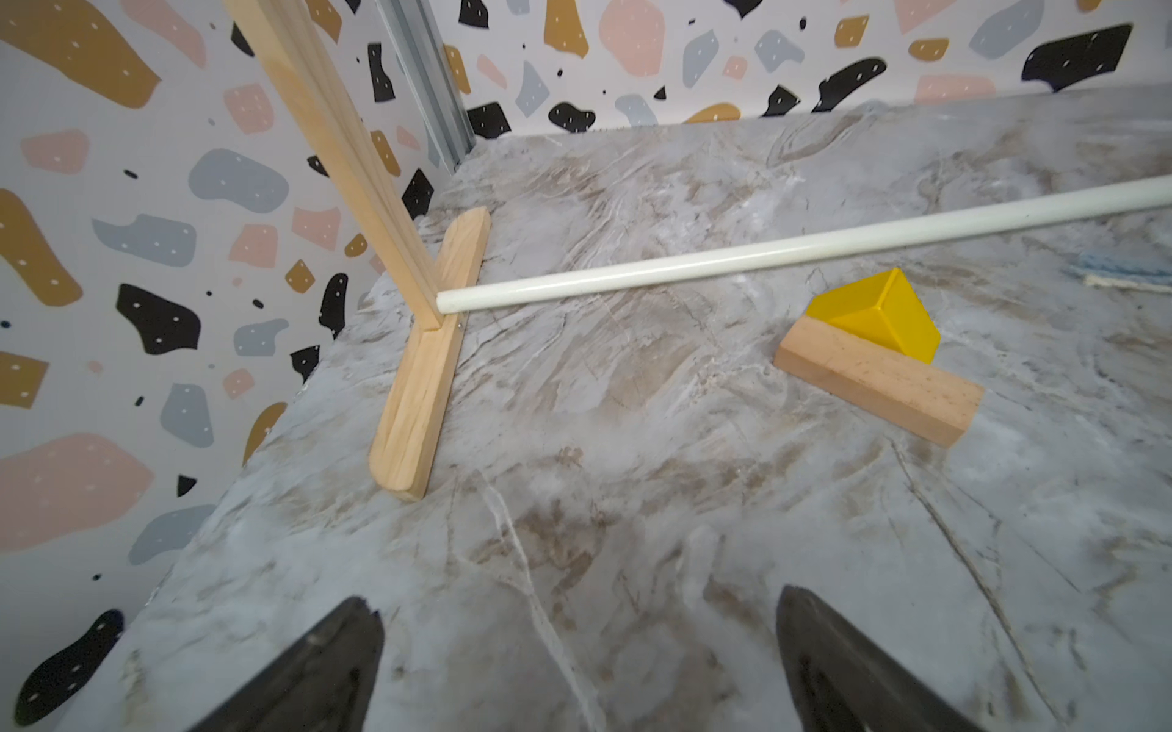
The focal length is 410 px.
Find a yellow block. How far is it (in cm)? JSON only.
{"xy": [876, 308], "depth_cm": 17.8}
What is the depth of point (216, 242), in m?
0.272
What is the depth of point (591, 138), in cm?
38.1
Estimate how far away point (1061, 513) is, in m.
0.145
